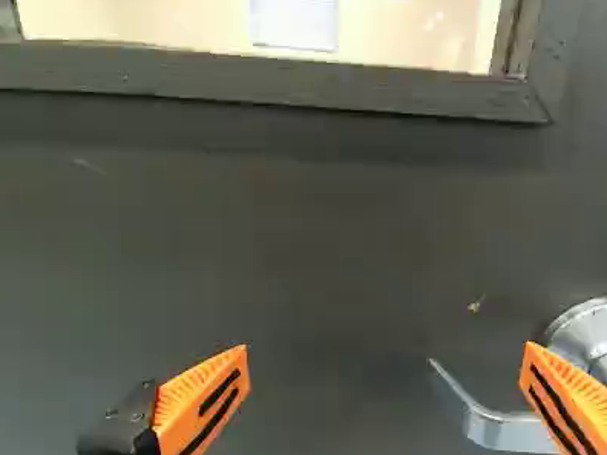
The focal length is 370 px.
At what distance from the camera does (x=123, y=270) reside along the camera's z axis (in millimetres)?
241

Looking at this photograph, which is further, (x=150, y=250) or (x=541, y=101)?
(x=150, y=250)

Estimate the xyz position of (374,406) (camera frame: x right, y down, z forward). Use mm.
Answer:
(50, 131, 250)

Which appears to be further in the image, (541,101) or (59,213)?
(59,213)

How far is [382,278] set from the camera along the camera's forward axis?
219mm

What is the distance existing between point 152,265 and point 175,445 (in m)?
0.127

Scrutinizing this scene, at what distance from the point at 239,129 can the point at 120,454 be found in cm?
15.0

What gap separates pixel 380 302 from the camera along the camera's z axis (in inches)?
8.82

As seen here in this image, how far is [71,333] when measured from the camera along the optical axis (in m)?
0.262

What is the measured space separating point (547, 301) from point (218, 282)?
0.685ft

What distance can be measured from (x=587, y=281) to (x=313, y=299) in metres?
0.175

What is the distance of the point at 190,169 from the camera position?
0.707 feet

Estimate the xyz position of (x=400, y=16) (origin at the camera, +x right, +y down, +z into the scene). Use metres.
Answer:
(0.052, -0.111, 0.200)

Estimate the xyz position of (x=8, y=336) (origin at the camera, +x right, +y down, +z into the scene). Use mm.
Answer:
(-189, 73, 269)

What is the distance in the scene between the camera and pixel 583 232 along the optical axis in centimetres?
19.1

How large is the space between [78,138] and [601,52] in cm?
26.8

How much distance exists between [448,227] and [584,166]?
0.268 ft

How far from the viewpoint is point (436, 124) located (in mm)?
188

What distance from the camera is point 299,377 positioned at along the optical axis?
25.0 centimetres

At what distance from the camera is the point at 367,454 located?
26.5cm
